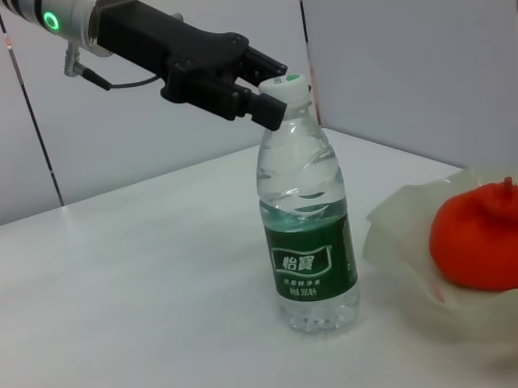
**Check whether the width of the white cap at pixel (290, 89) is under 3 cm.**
yes

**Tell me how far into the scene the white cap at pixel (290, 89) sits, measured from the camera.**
Looks like 39.2 cm.

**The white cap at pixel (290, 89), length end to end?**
Estimated 2.6 cm.

